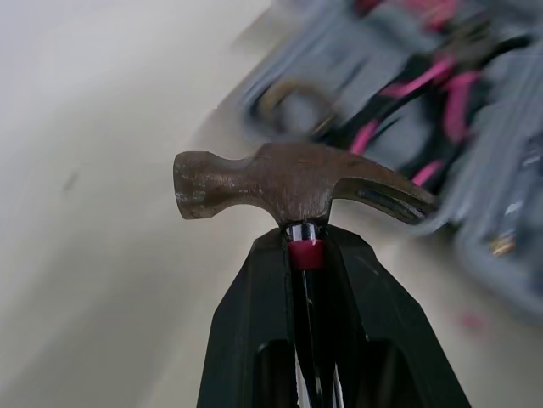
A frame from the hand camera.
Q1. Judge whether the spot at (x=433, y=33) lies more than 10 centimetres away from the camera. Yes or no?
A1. yes

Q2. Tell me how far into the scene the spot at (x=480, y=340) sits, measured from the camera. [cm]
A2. about 13.6 centimetres

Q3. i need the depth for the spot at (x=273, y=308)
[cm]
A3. about 6.3 centimetres

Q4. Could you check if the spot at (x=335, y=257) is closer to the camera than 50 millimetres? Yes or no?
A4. no

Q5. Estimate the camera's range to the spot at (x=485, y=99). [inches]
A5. about 6.7 inches

